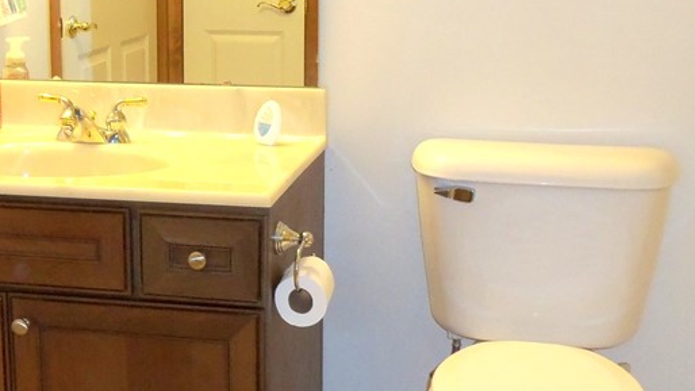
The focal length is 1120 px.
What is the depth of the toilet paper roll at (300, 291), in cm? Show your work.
Endpoints: (306, 255), (305, 328)
Real size ≈ 12.4 cm
Size in pixels = sqrt((306 - 305)^2 + (328 - 255)^2) = 73 px
Distance = focal length * real size / size in pixels = 1120 * 12.4 / 73 = 190.2 cm
